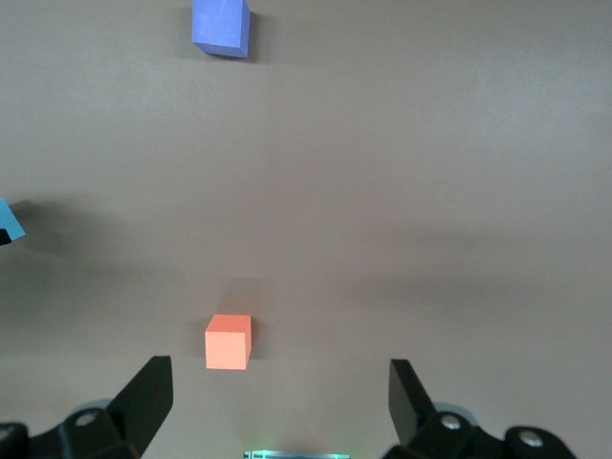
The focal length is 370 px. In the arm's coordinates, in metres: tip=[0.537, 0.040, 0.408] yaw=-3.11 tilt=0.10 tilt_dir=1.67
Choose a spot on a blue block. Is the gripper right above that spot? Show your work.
Blue block: pixel (222, 21)
Where the gripper would land: (296, 211)
Offset right in the image: about -0.085 m
Offset up in the image: about 0.249 m
Image right, in the arm's axes = (cos(yaw), sin(yaw)) = (cos(-3.11), sin(-3.11)) = (-1.000, -0.032)
Image up, in the arm's axes = (-sin(yaw), cos(yaw)) = (0.032, -1.000)
Move = offset right * image right + offset up * image up = -0.085 * (-1.000, -0.032) + 0.249 * (0.032, -1.000) = (0.093, -0.246) m
Goal = tip + move = (0.537, 0.040) + (0.093, -0.246) = (0.630, -0.206) m
Distance to move = sqrt(0.093^2 + (-0.246)^2) = 0.263 m
Lined up (within 0.02 m)? 0.263 >= 0.02, so no
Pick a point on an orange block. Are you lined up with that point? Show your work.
Orange block: pixel (228, 332)
Where the gripper would land: (296, 211)
Offset right in the image: about -0.107 m
Offset up in the image: about -0.175 m
Image right, in the arm's axes = (cos(yaw), sin(yaw)) = (cos(-3.11), sin(-3.11)) = (-1.000, -0.032)
Image up, in the arm's axes = (-sin(yaw), cos(yaw)) = (0.032, -1.000)
Move = offset right * image right + offset up * image up = -0.107 * (-1.000, -0.032) + (-0.175) * (0.032, -1.000) = (0.101, 0.178) m
Goal = tip + move = (0.537, 0.040) + (0.101, 0.178) = (0.638, 0.218) m
Distance to move = sqrt(0.101^2 + 0.178^2) = 0.205 m
Lined up (within 0.02 m)? 0.205 >= 0.02, so no
